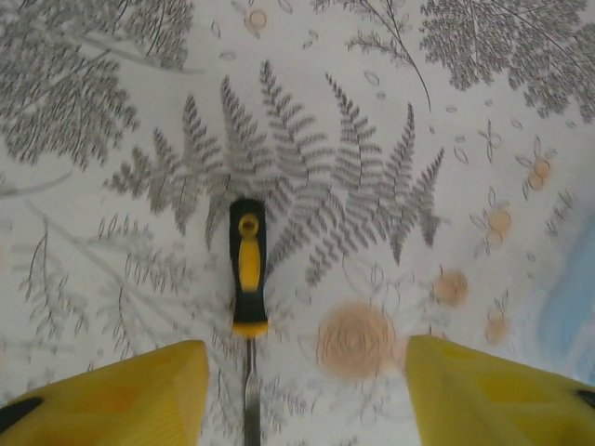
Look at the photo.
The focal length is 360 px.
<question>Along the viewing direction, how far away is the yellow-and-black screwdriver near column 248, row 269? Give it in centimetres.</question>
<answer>The yellow-and-black screwdriver near column 248, row 269 sits about 15.3cm away.</answer>
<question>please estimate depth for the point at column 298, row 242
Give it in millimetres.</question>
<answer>The camera is 173mm from the point at column 298, row 242.</answer>
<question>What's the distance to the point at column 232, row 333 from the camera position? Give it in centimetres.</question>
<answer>17.1cm or so.</answer>
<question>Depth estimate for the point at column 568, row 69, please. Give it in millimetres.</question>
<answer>About 190mm.</answer>
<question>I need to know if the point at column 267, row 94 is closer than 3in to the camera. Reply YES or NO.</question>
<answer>NO</answer>
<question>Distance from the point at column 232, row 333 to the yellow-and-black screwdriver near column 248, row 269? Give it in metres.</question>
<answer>Best guess: 0.038m.</answer>
